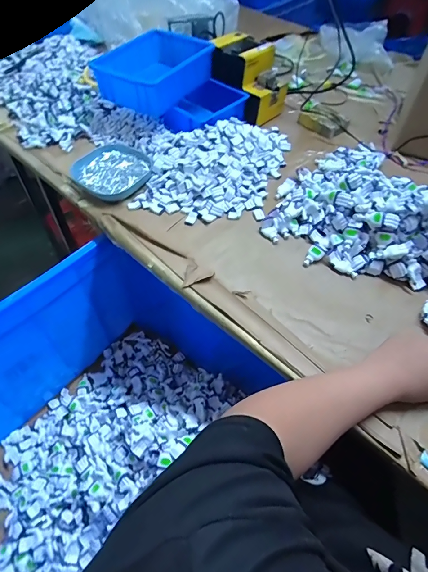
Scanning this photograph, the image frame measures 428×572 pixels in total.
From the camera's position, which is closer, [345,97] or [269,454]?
[269,454]

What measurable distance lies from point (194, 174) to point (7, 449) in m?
0.707

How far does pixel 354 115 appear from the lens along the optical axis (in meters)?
0.960

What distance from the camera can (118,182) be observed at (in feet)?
2.164

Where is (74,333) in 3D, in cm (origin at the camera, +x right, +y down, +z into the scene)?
(-30.6, 10.3, 74.7)

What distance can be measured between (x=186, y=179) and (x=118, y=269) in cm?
23.5

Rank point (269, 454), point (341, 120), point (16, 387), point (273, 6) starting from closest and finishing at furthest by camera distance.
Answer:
point (269, 454) < point (16, 387) < point (341, 120) < point (273, 6)

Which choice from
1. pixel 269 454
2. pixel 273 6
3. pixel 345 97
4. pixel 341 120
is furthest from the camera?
pixel 273 6

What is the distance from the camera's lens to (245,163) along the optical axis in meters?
0.698

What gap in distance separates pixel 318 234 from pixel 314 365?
0.254 m

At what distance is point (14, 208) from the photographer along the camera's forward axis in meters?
1.681

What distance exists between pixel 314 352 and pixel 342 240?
8.58 inches

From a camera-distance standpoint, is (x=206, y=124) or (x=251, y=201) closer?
(x=251, y=201)

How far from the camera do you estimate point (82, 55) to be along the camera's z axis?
101.0 centimetres

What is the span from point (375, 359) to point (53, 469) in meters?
0.657

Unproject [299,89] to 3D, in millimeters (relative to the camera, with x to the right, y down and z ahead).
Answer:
(257, -588, 1019)

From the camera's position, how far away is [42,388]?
0.807m

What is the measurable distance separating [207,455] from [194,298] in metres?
0.304

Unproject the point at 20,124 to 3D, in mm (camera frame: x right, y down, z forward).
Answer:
(-453, -376, 792)

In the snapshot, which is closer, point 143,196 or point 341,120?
point 143,196

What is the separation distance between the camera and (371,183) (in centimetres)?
59.7

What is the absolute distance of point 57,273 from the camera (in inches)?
24.75

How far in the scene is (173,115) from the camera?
77.2 centimetres
